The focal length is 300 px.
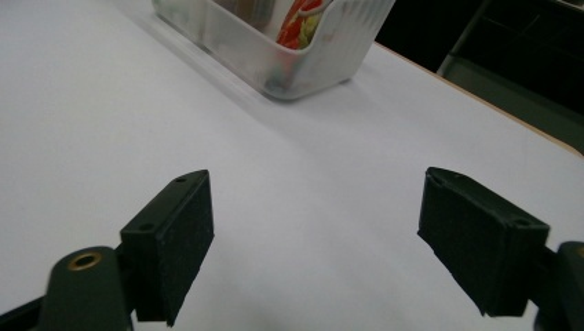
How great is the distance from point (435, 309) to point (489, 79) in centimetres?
165.9

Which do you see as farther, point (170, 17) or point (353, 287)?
point (170, 17)

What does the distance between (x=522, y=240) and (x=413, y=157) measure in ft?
0.658

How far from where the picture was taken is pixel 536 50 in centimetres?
147.5

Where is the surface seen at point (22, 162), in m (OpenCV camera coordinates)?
(-0.148, -0.002, 0.163)

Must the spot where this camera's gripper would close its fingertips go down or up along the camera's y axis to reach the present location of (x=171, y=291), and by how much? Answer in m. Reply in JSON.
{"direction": "down", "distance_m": 0.021}

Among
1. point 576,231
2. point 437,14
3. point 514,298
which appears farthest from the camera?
point 437,14

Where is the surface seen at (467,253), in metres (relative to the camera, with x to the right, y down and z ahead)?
(0.047, 0.023, 0.079)

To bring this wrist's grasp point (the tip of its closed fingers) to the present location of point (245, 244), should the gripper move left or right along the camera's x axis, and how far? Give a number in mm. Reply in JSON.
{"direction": "left", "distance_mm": 33}

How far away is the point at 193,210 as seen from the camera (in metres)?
0.083

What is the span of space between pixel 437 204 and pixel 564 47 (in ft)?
6.166

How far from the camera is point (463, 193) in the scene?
80 mm

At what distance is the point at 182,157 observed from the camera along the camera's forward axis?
19.4cm

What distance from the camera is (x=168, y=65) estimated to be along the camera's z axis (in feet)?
0.876

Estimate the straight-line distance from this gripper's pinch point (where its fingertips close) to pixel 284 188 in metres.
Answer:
0.085

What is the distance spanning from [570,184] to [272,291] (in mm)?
322

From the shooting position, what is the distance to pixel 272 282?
0.149 metres

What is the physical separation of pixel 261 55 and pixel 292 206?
131 millimetres

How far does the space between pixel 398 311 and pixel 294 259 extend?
5.9 cm

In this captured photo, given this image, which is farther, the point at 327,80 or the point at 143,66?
the point at 327,80

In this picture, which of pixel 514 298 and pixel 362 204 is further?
pixel 362 204

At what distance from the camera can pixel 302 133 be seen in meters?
0.243

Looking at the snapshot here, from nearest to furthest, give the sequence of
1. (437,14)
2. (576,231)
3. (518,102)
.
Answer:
(576,231)
(518,102)
(437,14)

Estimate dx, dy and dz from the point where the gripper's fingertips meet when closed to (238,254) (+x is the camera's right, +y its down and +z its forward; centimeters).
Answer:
(-3.6, 3.7, 4.3)

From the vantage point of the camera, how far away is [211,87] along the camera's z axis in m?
0.259

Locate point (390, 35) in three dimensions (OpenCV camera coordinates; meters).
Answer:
(0.576, -0.758, 1.717)

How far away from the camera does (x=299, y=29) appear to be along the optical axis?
23.0 centimetres
